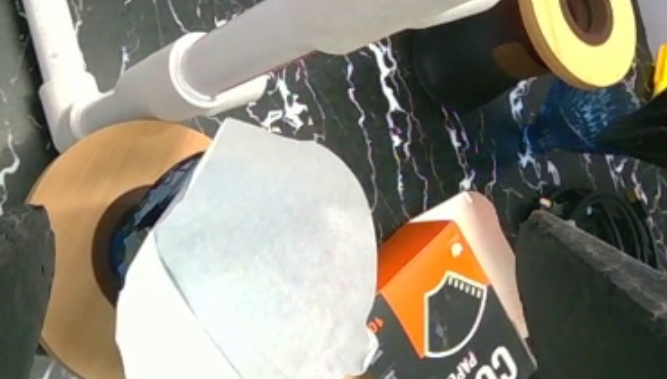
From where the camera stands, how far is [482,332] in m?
0.578

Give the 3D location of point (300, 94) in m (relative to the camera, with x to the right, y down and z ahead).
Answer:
(-0.025, -0.071, 0.579)

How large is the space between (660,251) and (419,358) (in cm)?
40.2

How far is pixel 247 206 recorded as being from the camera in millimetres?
267

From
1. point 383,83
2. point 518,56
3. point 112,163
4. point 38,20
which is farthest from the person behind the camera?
point 383,83

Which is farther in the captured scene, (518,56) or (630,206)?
(630,206)

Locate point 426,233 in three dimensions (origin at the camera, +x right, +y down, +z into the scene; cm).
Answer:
(6.7, 3.1, 57.7)

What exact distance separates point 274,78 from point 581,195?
33.3cm

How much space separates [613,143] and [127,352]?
1.710ft

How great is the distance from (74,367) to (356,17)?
0.185 metres

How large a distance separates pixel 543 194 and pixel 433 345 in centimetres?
24.1

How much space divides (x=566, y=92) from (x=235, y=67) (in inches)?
17.45

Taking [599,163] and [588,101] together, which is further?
[599,163]

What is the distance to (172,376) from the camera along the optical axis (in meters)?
0.253

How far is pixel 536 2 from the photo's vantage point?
0.529m

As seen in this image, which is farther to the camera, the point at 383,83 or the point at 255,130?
the point at 383,83

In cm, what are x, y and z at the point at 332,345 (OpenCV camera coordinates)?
(-0.1, 5.6, 28.7)

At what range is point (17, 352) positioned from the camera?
0.129 metres

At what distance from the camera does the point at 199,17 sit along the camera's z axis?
537 millimetres

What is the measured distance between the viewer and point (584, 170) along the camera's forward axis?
2.520 ft

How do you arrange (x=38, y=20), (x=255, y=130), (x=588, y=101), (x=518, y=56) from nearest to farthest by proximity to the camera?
(x=255, y=130) < (x=38, y=20) < (x=518, y=56) < (x=588, y=101)

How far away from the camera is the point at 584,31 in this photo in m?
0.573

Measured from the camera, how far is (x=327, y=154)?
29.0 centimetres
